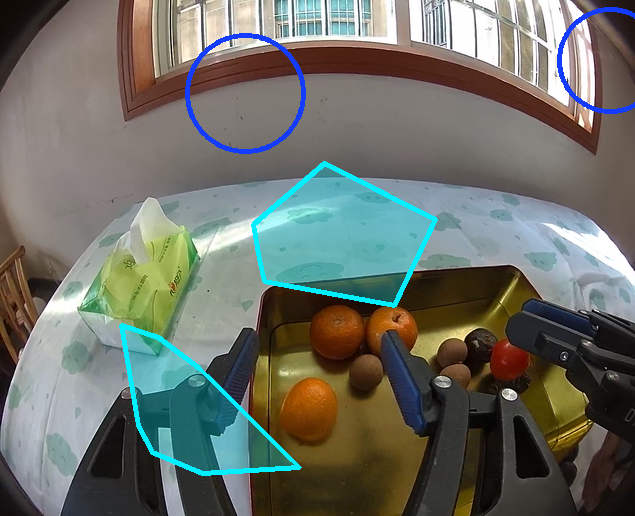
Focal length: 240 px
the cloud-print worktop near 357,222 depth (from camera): 32.9 centimetres
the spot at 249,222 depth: 33.8 centimetres
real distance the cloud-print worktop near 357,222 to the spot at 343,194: 9.3 centimetres
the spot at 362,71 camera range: 38.7 centimetres
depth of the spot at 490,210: 37.0 centimetres
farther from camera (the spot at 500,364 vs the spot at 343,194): the spot at 343,194
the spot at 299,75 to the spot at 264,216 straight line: 34.9 centimetres
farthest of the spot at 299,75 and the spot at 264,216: the spot at 299,75
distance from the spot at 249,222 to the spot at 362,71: 40.6 centimetres
